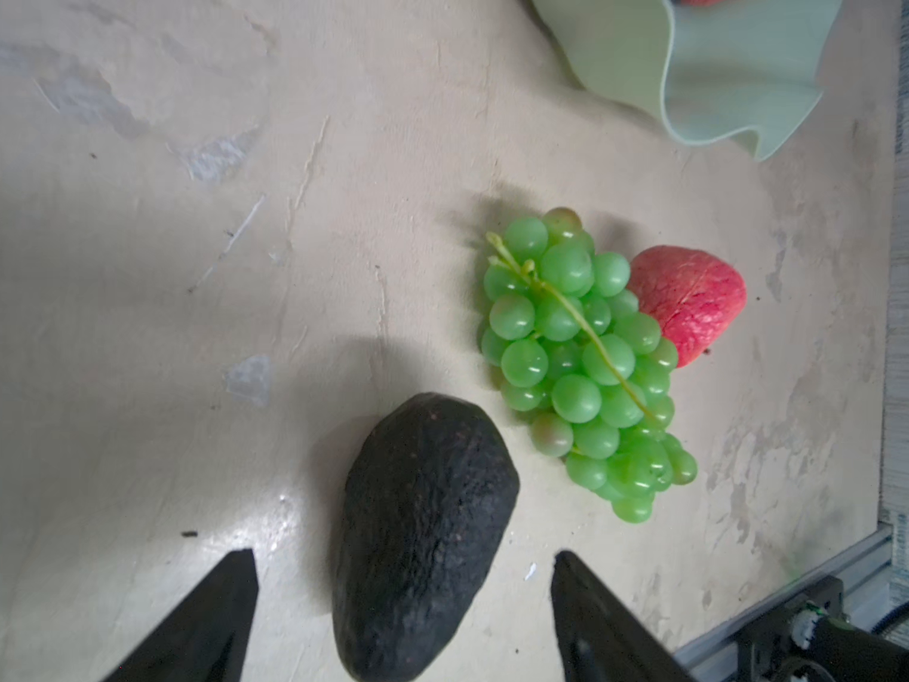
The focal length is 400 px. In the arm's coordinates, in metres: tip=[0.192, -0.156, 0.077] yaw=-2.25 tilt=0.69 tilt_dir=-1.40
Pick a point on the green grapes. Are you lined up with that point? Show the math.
Green grapes: pixel (576, 360)
Going straight down, the gripper lands at: (313, 495)
Gap right in the picture ≈ 0.095 m
Gap up in the picture ≈ 0.047 m
Picture right, in the arm's axes = (cos(yaw), sin(yaw)) = (cos(-2.25), sin(-2.25)) = (-0.628, -0.778)
Picture up, in the arm's axes = (-sin(yaw), cos(yaw)) = (0.778, -0.628)
Move = gap right · picture right + gap up · picture up = 0.095 · (-0.628, -0.778) + 0.047 · (0.778, -0.628) = (-0.023, -0.103) m
New position = tip + move = (0.192, -0.156) + (-0.023, -0.103) = (0.169, -0.259) m
Distance to move = √((-0.023)² + (-0.103)²) = 0.106 m
Lined up (within 0.02 m)? 0.106 ≥ 0.02, so no
